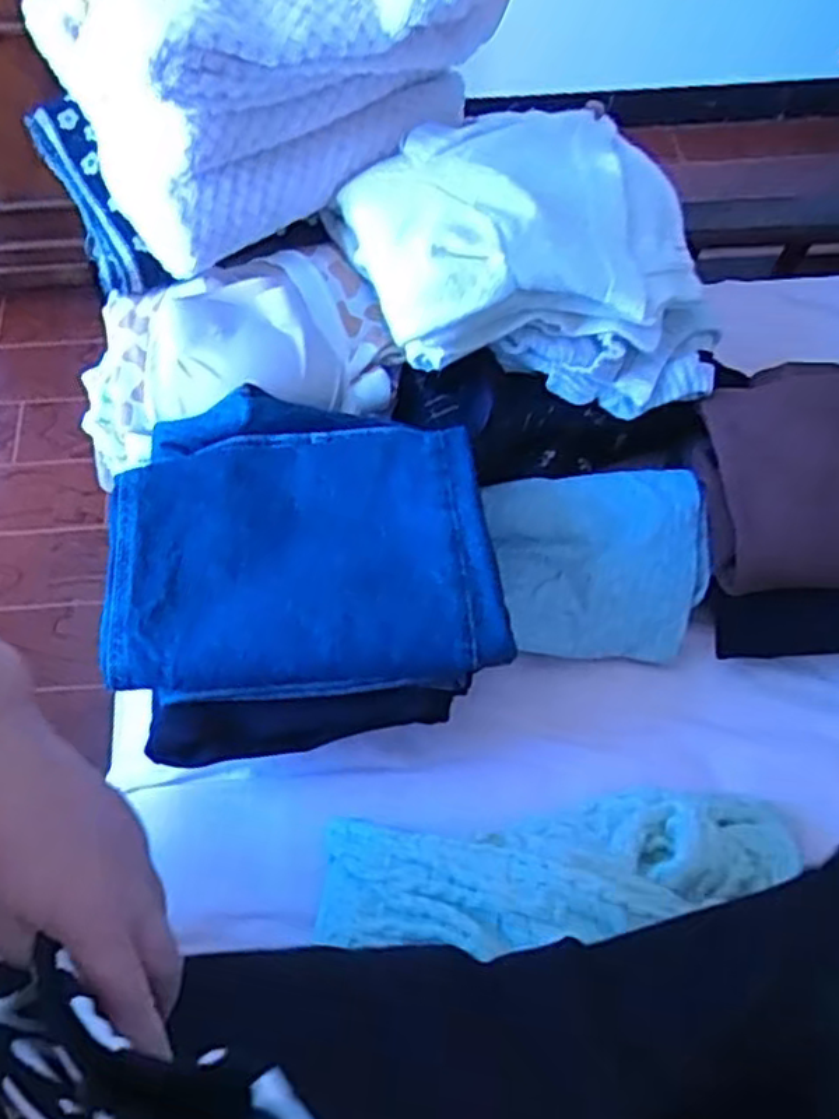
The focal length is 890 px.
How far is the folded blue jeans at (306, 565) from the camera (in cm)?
65.4
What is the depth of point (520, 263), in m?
0.643
